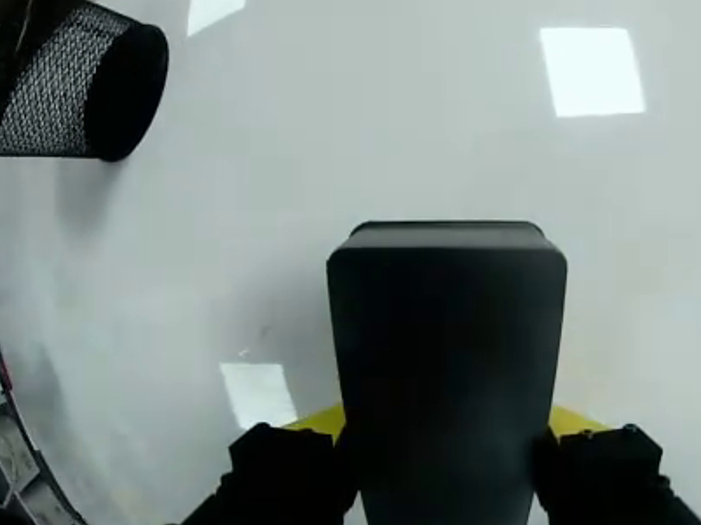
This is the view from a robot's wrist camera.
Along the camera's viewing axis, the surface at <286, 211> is 149 mm out.
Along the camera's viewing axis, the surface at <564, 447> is 67 mm out.
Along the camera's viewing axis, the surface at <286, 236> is 151 mm out.
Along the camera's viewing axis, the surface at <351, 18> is 129 mm out.
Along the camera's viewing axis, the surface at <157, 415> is 204 mm out.
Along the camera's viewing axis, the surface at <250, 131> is 150 mm out.
